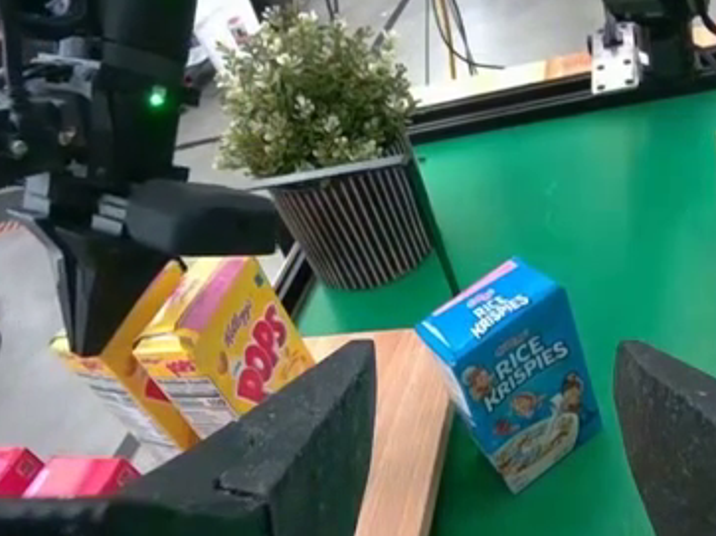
Q1. What's the camera depth reading for the blue cereal box at (501,337)?
A1. 0.322 m

Q2. What's the camera depth reading for the yellow box at (220,349)?
A2. 0.331 m

Q3. What's the camera depth reading for the potted plant at (321,101)?
A3. 0.491 m

Q4. The potted plant at (321,101): how wide?
A4. 0.154 m

Q5. What's the biggest dimension of the potted plant at (321,101)?
A5. 0.233 m

